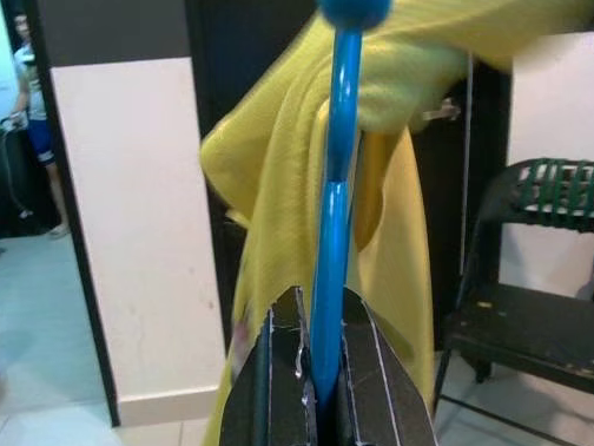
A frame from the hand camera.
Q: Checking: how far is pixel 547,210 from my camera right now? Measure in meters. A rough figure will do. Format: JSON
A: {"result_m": 1.04}
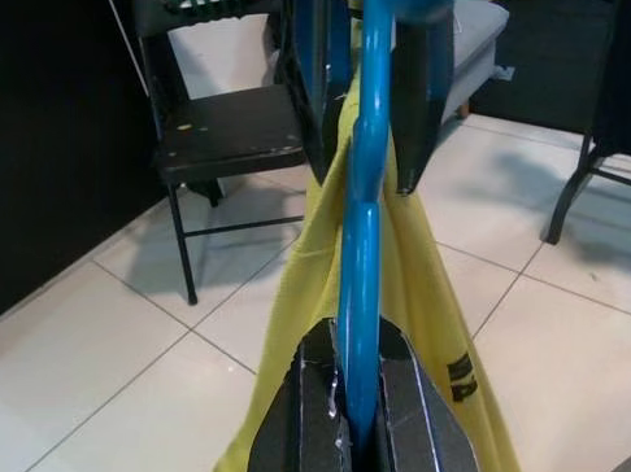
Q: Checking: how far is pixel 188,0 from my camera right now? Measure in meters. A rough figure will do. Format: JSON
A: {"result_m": 1.02}
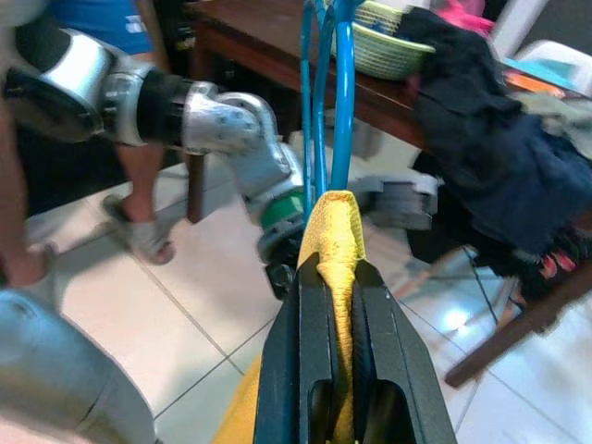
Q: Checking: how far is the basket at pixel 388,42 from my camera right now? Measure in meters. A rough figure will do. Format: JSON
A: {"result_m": 0.62}
